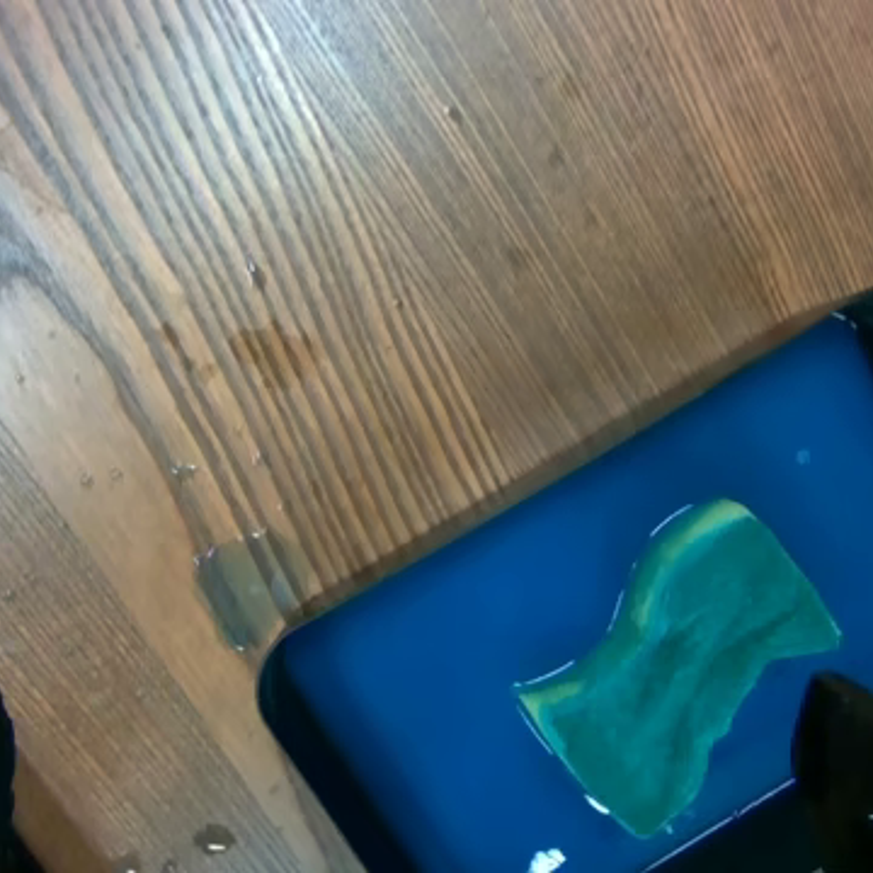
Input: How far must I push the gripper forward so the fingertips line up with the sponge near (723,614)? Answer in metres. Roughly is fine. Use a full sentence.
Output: The along-axis distance from the fingertips to the sponge near (723,614) works out to 0.15 m.
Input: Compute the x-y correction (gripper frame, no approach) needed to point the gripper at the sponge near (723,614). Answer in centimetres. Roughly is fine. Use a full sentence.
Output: The alignment correction needed for the sponge near (723,614) in the gripper frame is 12 cm right and 11 cm down.
